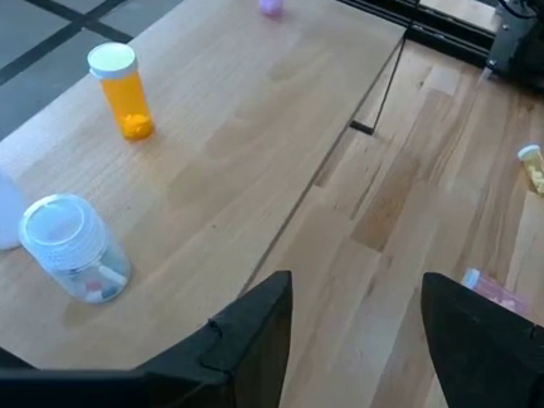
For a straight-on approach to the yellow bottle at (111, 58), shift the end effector 14 centimetres left and 6 centimetres up.
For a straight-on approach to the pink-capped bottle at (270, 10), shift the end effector 7 centimetres left and 11 centimetres up.
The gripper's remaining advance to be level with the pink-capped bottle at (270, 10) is 33 centimetres.
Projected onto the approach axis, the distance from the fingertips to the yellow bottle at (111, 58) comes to 16 centimetres.
